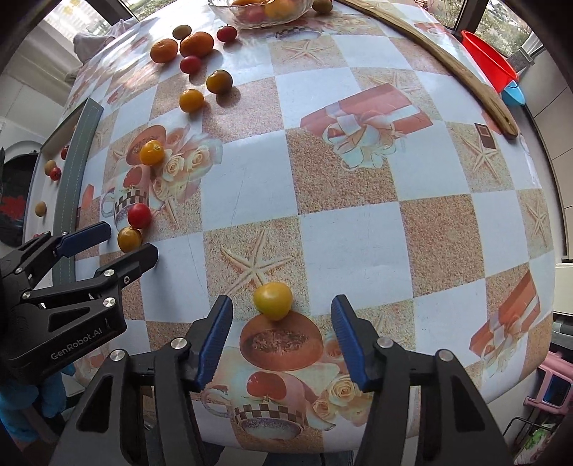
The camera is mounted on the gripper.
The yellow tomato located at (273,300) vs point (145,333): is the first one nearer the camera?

Yep.

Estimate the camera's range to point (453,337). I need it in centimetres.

10.8

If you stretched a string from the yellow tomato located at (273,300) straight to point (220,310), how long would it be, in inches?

1.2

